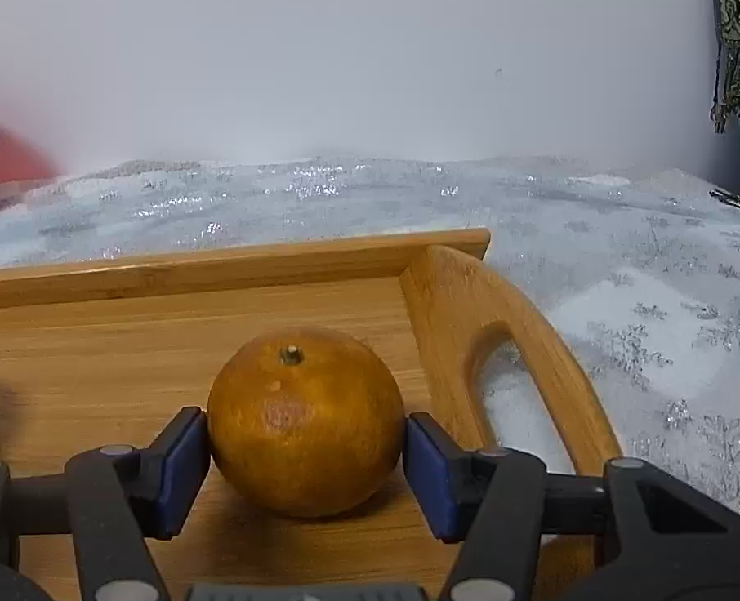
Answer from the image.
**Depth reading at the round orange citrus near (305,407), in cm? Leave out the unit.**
14.0

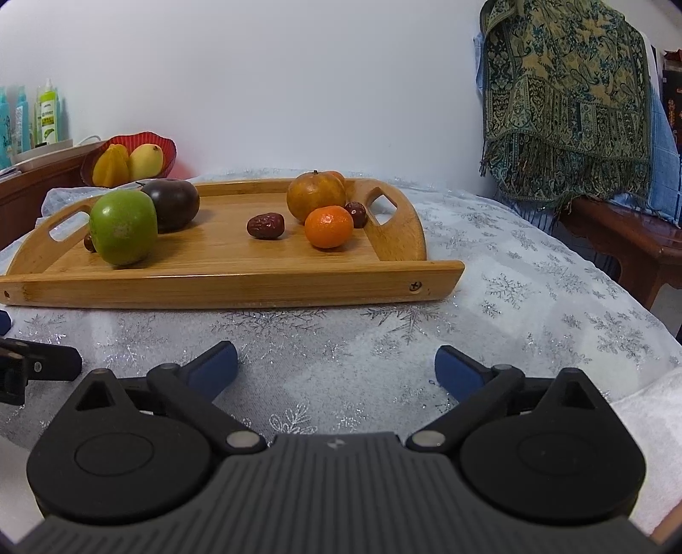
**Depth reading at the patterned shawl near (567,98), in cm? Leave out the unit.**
50.9

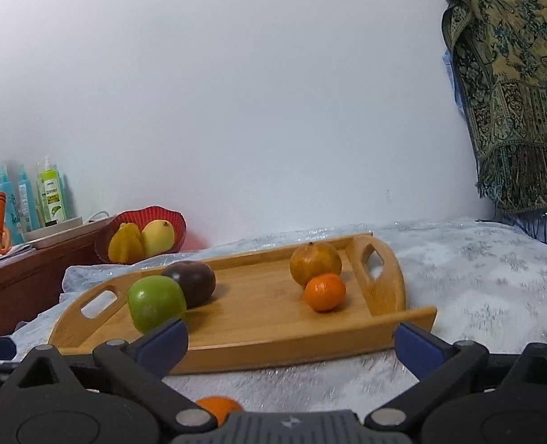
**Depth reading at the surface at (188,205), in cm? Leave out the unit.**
83.2

